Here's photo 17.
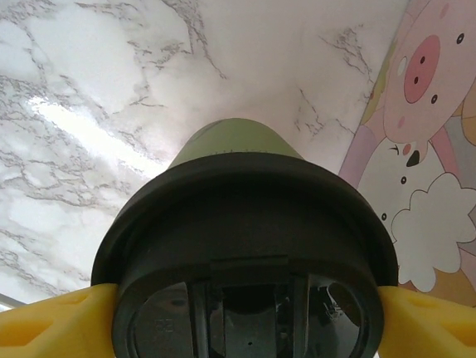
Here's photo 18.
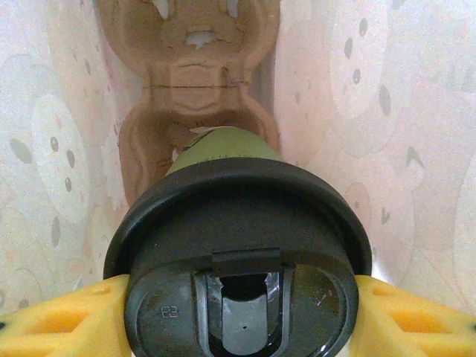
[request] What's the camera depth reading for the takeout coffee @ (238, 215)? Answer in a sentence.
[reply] Seen from the camera, the takeout coffee @ (238, 215) lies at a depth of 0.075 metres.
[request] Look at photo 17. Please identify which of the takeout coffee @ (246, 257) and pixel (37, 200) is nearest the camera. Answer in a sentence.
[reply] Of the takeout coffee @ (246, 257) and pixel (37, 200), the shallower in depth is the takeout coffee @ (246, 257).
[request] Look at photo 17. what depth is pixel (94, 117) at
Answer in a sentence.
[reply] Pixel (94, 117) sits 0.182 metres from the camera.
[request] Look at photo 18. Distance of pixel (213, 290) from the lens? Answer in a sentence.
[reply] The picture puts pixel (213, 290) at a depth of 0.074 metres.
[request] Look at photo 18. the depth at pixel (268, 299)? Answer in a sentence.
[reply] In camera coordinates, pixel (268, 299) has a depth of 0.076 metres.
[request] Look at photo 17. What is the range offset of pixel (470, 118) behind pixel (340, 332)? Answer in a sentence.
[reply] The camera's distance to pixel (470, 118) is greater than its distance to pixel (340, 332) by 0.029 metres.
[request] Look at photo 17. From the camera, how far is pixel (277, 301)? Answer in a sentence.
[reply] The picture puts pixel (277, 301) at a depth of 0.074 metres.
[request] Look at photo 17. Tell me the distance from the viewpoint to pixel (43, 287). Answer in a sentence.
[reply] From where the picture was taken, pixel (43, 287) is about 0.228 metres away.
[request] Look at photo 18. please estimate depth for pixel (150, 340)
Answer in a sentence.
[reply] The depth of pixel (150, 340) is 0.079 metres.
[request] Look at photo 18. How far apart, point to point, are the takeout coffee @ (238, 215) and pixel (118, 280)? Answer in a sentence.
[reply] In the real scene, the takeout coffee @ (238, 215) and pixel (118, 280) are separated by 0.042 metres, point to point.
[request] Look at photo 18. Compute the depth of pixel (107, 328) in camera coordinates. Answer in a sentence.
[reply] The depth of pixel (107, 328) is 0.074 metres.
